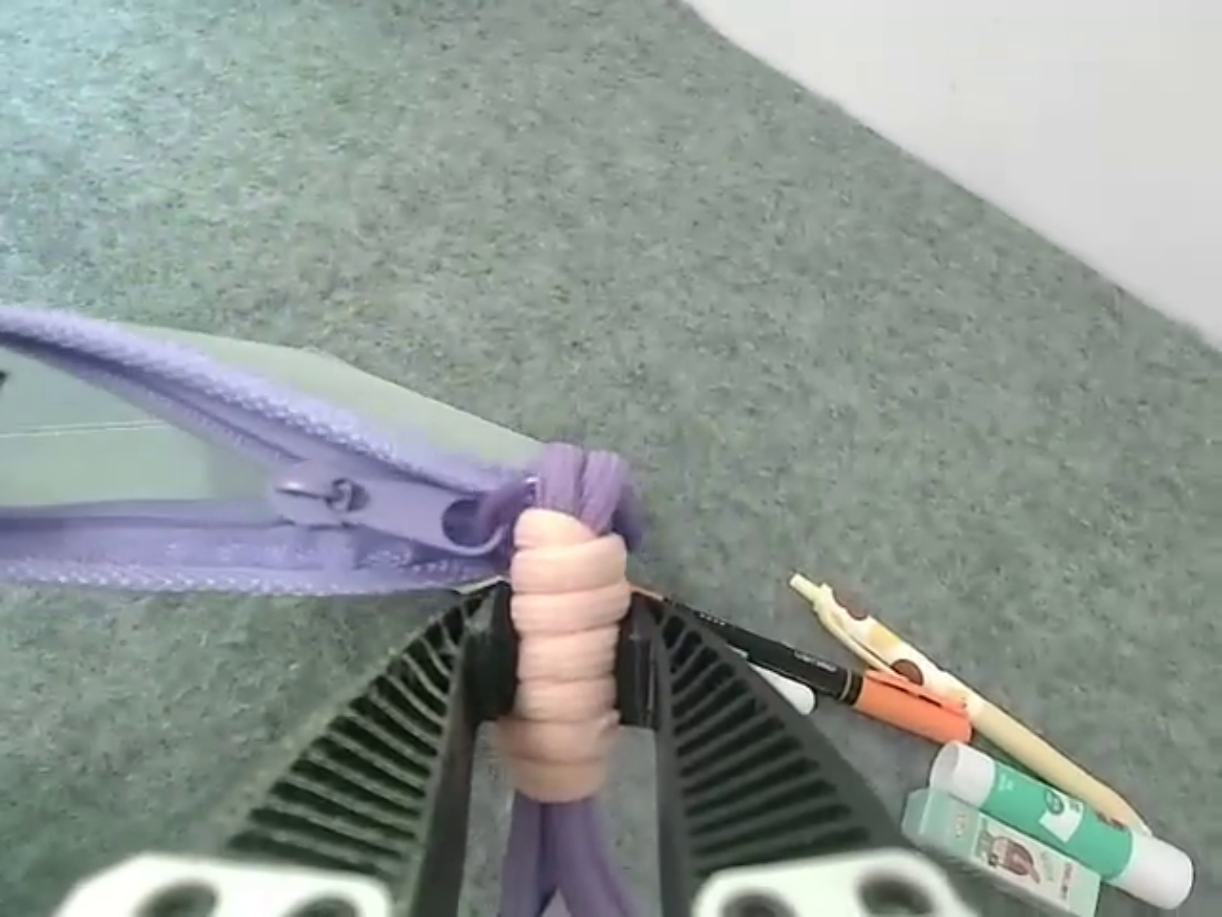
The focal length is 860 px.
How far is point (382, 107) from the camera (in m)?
0.399
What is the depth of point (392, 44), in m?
0.421
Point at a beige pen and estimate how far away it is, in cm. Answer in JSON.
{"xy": [854, 629], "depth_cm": 30.2}
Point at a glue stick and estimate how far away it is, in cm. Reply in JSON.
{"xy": [1138, 864], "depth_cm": 27.3}
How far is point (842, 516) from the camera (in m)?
0.326
